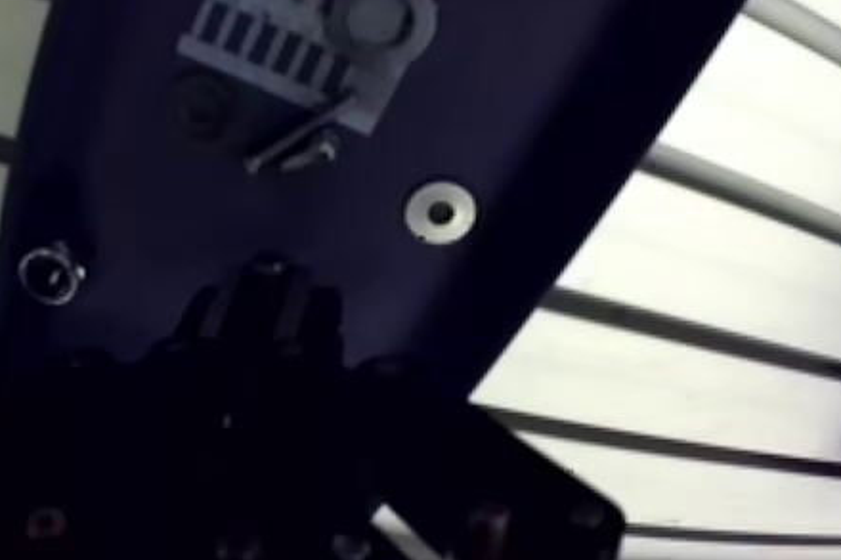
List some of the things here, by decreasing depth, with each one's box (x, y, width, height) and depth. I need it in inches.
1. silver metal washer: [403, 182, 75, 65], 7.3 in
2. metal ring: [17, 243, 69, 63], 7.2 in
3. metal bolt: [245, 88, 112, 86], 6.5 in

